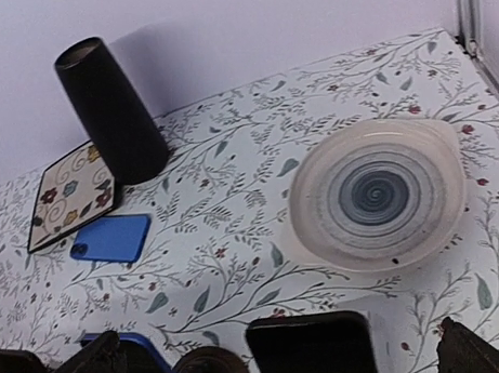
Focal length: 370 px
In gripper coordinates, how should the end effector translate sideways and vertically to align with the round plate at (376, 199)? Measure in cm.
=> right: 10.0; down: 10.1
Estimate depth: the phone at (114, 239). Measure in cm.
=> 47.4
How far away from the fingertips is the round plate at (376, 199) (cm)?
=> 29.1
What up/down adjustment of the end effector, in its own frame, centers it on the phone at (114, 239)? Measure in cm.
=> down: 20.9
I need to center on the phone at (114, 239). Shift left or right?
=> left
